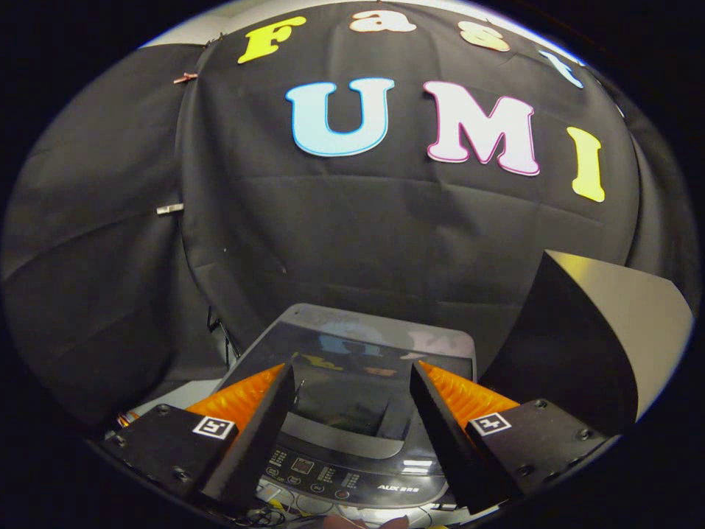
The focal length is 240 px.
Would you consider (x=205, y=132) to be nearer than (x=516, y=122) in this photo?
No

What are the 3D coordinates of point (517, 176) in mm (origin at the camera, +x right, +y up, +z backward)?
(473, 299, -533)

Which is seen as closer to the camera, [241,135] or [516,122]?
[516,122]

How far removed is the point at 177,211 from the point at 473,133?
105.4cm

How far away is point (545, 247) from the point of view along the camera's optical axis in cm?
58.4

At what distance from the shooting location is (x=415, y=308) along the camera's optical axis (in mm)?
753

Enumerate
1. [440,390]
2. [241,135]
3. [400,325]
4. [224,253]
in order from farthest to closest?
1. [224,253]
2. [241,135]
3. [400,325]
4. [440,390]

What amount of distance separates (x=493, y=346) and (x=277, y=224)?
36.18 inches

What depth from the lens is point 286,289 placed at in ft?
2.740

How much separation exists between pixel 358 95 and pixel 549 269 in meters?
0.690

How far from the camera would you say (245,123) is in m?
0.618

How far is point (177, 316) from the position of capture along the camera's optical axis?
878mm

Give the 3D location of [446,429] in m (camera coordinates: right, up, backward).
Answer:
(0.039, -0.078, -0.072)

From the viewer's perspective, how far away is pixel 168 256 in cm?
75.9

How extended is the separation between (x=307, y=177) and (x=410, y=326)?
55.2 centimetres

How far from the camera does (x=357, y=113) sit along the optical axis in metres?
0.561

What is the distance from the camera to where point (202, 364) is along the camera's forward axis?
102.7cm

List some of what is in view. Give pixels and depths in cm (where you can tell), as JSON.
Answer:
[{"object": "top-loading washing machine", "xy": [362, 412]}, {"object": "glossy lid", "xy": [384, 338], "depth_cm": 37.0}]
